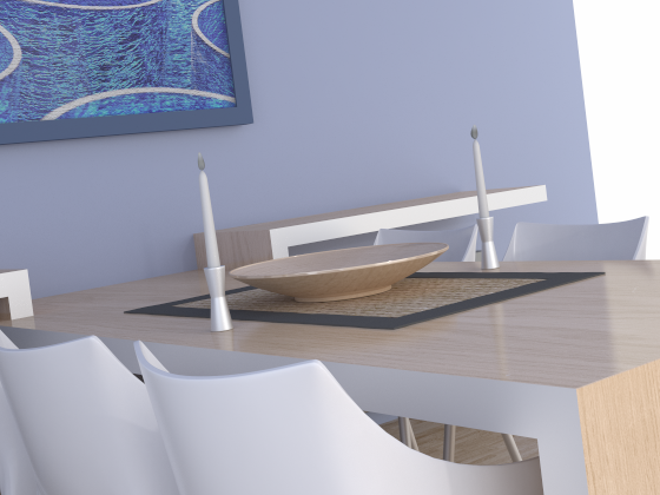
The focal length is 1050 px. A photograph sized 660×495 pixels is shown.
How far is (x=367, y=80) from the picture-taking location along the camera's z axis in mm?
4058

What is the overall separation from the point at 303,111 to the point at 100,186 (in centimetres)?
86

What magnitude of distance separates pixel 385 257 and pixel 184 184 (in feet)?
4.10

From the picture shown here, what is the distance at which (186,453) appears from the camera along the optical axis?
1.36 metres

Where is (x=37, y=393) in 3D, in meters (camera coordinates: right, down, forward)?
(-0.47, 0.24, 1.73)

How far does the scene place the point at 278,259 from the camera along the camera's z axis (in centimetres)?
254

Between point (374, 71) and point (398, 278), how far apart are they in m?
2.00

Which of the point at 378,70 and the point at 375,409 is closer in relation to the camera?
the point at 375,409

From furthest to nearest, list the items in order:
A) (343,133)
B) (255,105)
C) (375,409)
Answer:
(343,133) → (255,105) → (375,409)

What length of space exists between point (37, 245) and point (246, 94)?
0.89 metres

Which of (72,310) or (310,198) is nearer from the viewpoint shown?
(72,310)

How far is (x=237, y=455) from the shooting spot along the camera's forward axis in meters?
1.27

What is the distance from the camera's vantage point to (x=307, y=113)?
12.7ft

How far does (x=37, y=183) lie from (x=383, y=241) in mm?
1091

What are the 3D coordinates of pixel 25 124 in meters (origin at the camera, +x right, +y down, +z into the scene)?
(-0.91, -0.37, 3.15)

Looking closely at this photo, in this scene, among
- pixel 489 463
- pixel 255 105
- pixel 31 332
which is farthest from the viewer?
pixel 255 105

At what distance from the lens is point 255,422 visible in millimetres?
1237

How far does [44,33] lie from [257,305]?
53.3 inches

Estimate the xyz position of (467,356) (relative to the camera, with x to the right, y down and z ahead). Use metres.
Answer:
(0.19, 0.15, 1.47)

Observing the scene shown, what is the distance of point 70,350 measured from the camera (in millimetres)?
1658

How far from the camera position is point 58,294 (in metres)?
3.29

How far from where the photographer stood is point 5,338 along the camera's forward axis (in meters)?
1.99

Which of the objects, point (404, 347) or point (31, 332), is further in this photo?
point (31, 332)
